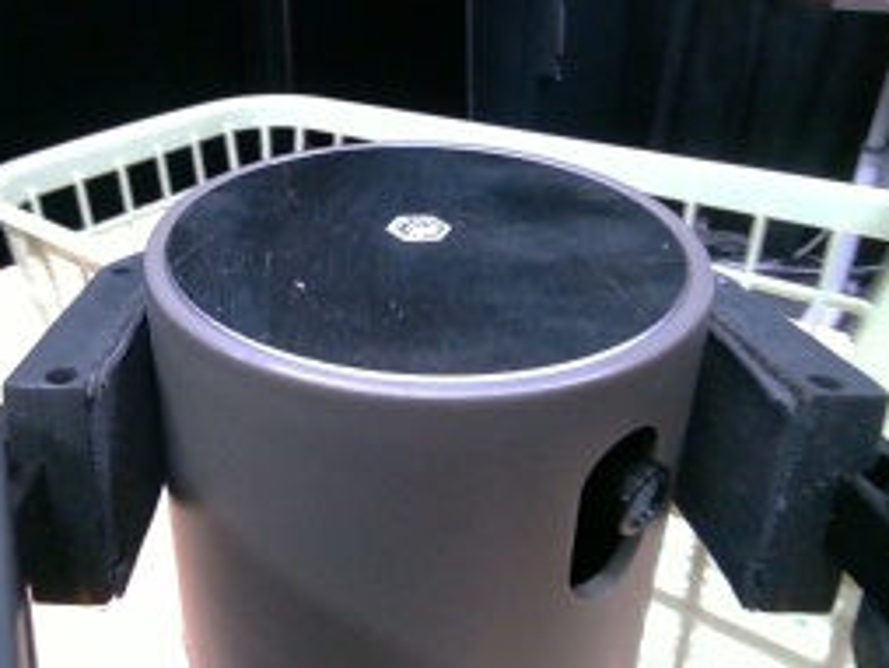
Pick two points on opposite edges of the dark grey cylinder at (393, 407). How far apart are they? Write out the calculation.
Physical size: about 5.2 cm
Endpoints: (166, 407), (687, 407)
Size in the image = 687 - 166 = 521 px
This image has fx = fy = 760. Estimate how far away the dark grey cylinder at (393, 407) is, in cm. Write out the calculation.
Distance from the camera = focal length * physical size / size in the image = 760 * 5.2 / 521 = 7.6 cm
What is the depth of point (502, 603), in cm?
7.1
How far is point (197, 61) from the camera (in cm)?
155.6
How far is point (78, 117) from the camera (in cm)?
139.3
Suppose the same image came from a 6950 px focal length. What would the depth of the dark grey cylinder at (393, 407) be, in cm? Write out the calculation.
Distance from the camera = focal length * physical size / size in the image = 6950 * 5.2 / 521 = 69.4 cm
